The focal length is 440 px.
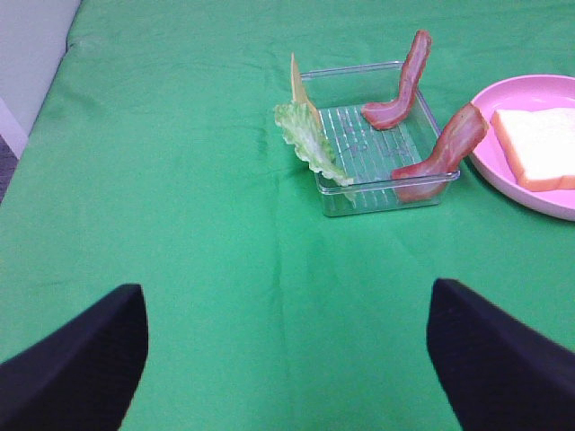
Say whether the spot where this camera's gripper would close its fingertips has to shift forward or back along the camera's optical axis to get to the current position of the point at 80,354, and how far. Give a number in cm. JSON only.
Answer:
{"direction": "back", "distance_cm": 3.6}

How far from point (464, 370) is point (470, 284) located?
31.9 centimetres

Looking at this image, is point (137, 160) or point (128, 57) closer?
point (137, 160)

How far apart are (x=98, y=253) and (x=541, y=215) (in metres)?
0.432

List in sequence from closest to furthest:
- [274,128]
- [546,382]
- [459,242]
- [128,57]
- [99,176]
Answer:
[546,382]
[459,242]
[99,176]
[274,128]
[128,57]

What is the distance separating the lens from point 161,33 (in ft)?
2.293

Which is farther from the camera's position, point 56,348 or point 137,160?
point 137,160

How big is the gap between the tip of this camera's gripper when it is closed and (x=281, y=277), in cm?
28.8

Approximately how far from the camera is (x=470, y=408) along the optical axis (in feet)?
0.325

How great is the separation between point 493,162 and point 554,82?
0.473 ft

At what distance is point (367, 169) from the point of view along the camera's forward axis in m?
0.487

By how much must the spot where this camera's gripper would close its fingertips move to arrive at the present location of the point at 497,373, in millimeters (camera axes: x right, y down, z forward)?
(41, 3, -33)

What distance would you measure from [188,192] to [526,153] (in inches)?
13.96

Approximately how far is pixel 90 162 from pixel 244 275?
24.4 centimetres

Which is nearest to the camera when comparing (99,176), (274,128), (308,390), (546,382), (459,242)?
(546,382)

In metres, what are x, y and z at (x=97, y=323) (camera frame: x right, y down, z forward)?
(-0.039, 0.027, 0.093)

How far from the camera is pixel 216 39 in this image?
68.2 cm

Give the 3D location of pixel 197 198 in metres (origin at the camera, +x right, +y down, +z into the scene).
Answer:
(-0.094, 0.003, 0.472)

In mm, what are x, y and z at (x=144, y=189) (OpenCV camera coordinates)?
(-154, -8, 484)

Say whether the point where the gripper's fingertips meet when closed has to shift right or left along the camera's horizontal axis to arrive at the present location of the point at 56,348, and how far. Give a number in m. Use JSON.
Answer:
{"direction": "left", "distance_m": 0.043}

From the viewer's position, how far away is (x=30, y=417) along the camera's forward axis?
0.068 meters

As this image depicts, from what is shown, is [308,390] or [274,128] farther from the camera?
[274,128]

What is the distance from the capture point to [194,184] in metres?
0.486

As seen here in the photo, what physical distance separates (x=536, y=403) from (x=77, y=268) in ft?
1.385

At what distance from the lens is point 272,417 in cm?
32.9

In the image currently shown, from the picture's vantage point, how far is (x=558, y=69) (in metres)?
0.590

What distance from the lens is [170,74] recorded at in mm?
624
